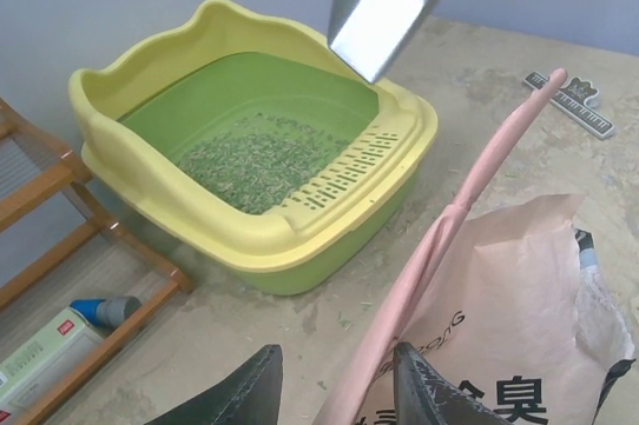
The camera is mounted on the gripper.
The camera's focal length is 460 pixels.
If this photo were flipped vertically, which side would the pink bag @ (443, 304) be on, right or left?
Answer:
Right
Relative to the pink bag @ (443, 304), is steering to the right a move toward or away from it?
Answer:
Toward
